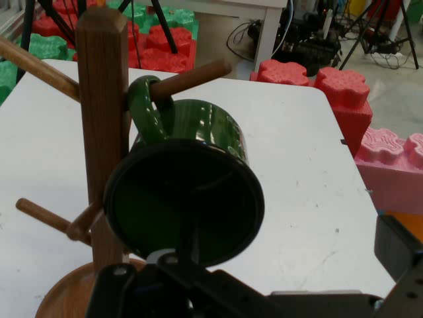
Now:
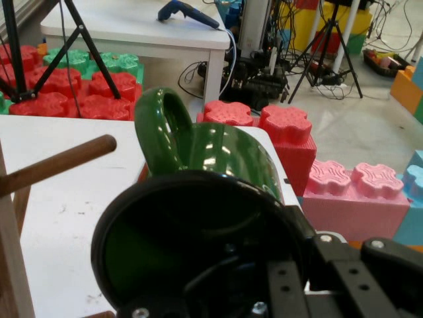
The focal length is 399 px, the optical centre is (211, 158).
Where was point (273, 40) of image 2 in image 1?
[329, 2]
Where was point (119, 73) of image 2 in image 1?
[175, 28]
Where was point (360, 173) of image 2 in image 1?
[413, 144]
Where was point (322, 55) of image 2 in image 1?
[379, 21]
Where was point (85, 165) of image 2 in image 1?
hidden
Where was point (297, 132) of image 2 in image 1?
[354, 95]
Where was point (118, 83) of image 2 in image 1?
[175, 37]
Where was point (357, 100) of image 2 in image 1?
[413, 71]
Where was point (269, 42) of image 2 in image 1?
[324, 3]
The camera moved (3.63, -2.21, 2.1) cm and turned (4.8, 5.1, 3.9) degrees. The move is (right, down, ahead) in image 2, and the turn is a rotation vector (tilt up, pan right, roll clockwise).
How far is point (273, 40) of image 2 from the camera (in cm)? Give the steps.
Same point in image 1: (329, 2)
Lens distortion: small
Without the rotation = (329, 2) rotated by (-4.8, -5.1, -3.9) degrees = (279, 36)
Parallax in x = 279 - 273 = 6 px, too small to triangulate
Depth by eye ≈ 226.9 cm
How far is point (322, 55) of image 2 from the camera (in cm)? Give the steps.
Same point in image 1: (379, 21)
Lens distortion: small
Without the rotation = (379, 21) rotated by (-4.8, -5.1, -3.9) degrees = (327, 52)
Parallax in x = 327 - 322 = 5 px, too small to triangulate
Depth by eye ≈ 241.5 cm
